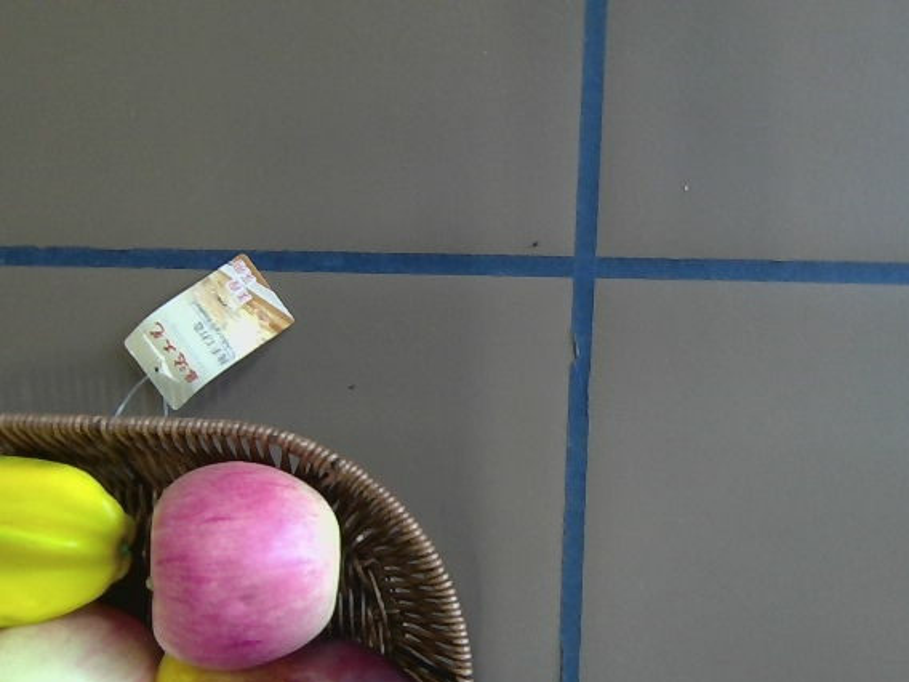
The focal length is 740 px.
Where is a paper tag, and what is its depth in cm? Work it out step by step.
Location: (229, 312)
Opposite edges: (147, 373), (268, 284)
Span in the image = √((268 - 147)² + (373 - 284)²) = 150 px
Real span ≈ 7.2 cm
Depth = focal length × real span / span in the image = 740 × 7.2 / 150 = 35.5 cm
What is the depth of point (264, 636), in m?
0.28
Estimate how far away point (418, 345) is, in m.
0.35
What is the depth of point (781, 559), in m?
0.35
